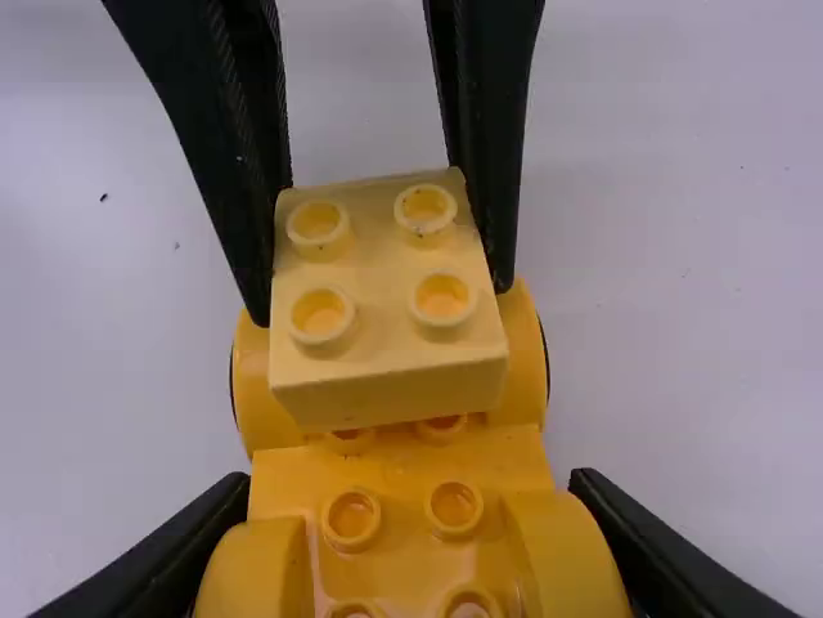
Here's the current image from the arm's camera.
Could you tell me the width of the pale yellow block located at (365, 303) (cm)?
About 3.2 centimeters
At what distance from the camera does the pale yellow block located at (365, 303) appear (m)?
About 0.074 meters
